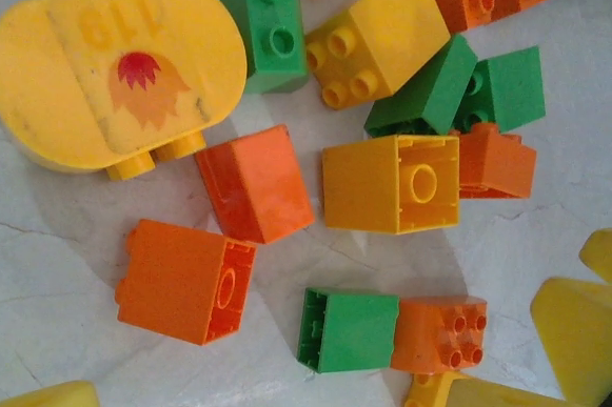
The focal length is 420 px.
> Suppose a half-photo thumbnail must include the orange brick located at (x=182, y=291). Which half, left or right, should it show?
left
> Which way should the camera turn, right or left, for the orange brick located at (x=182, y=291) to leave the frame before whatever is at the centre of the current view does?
right
